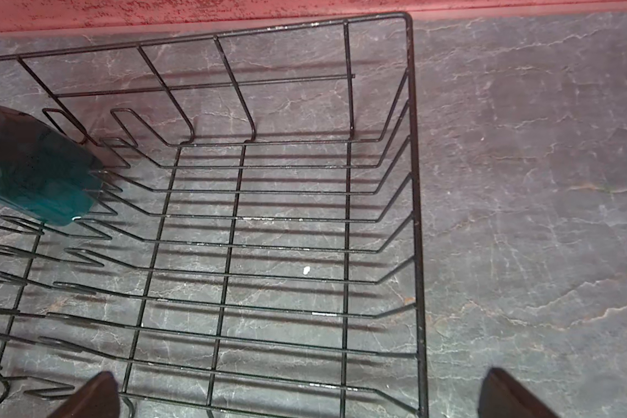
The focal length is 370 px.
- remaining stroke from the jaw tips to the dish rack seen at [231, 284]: 22.0 cm
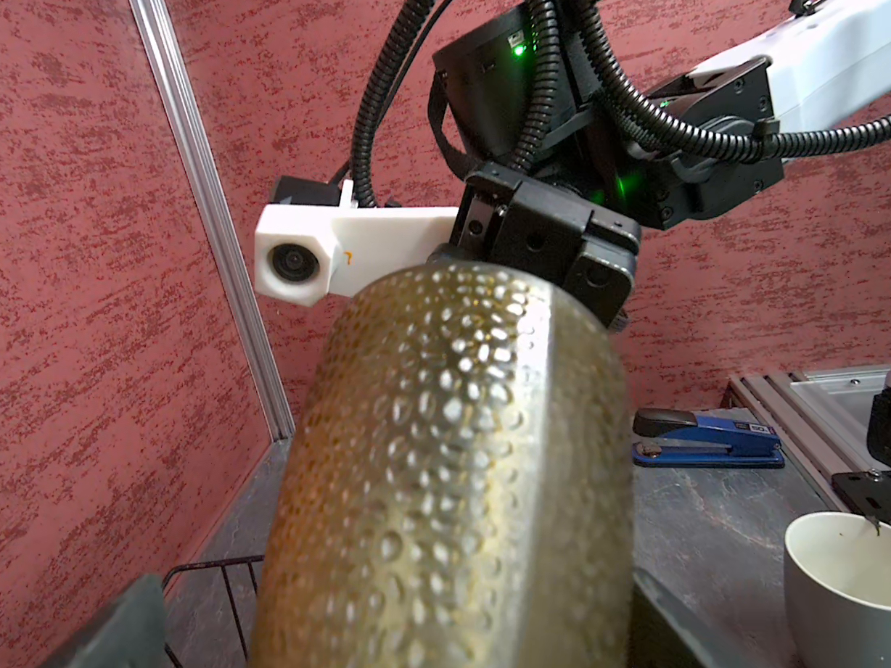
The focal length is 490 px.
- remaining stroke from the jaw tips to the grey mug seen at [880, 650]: 12.7 cm
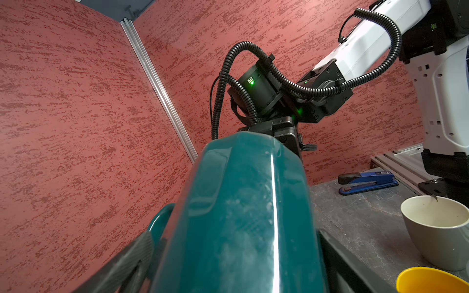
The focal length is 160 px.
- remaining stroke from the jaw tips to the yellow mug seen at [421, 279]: 6.8 cm
